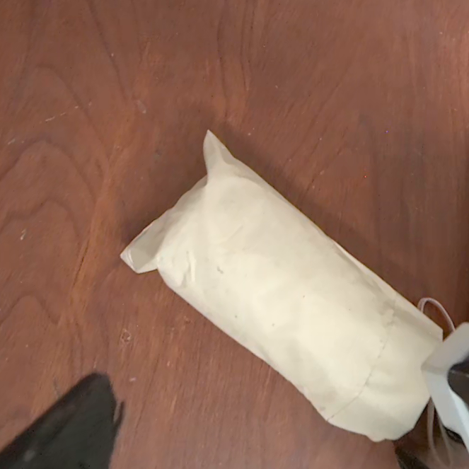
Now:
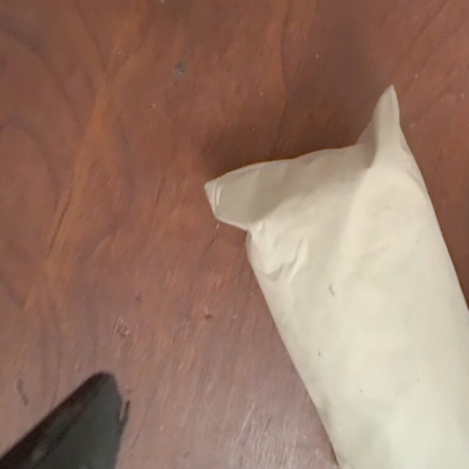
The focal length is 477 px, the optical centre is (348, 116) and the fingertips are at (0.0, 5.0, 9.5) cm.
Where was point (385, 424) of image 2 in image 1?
[298, 337]
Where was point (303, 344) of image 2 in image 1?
[224, 316]
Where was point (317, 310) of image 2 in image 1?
[218, 288]
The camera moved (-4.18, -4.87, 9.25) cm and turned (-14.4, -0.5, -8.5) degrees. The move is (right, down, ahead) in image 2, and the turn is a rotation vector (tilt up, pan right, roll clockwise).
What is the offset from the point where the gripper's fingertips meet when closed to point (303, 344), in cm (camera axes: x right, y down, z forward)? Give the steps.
Match in image 1: (224, 316)
Lens distortion: small
With the camera's turn undone = (224, 316) rotated by (14.4, 0.5, 8.5) degrees = (218, 168)
Disparity in y = 168 - 344 = -176 px
Pixels from centre = 168 - 116 = 52 px
Depth = (focal length × move down - pixels from centre × move ahead) / disparity = (477 × (-4.87) - 52 × 9.25) / (-176) = (-2322.99 - 481) / (-176) = -2803.99 / (-176) = 15.9 cm
Right of the camera ≈ -1.5 cm
Down from the camera ≈ 7.1 cm
From the fingertips = (right, down, depth) - fingertips = (-1.5, 7.1, 15.9) - (0.0, 5.0, 9.5) = (-1.5, 2.1, 6.4) cm
Is that point where the fingertips would close? no
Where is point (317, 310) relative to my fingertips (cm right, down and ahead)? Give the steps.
Match in image 1: (218, 288)
Lens distortion: small
With the camera's turn undone = (218, 288) rotated by (14.4, 0.5, 8.5) degrees = (215, 142)
Disparity in y = 142 - 310 = -168 px
Pixels from centre = 142 - 116 = 26 px
Depth = (focal length × move down - pixels from centre × move ahead) / disparity = (477 × (-4.87) - 26 × 9.25) / (-168) = (-2322.99 - 240.5) / (-168) = -2563.49 / (-168) = 15.3 cm
Right of the camera ≈ -1.0 cm
Down from the camera ≈ 5.8 cm
From the fingertips = (right, down, depth) - fingertips = (-1.0, 5.8, 15.3) - (0.0, 5.0, 9.5) = (-1.0, 0.8, 5.8) cm
Is that point where the fingertips would close? no
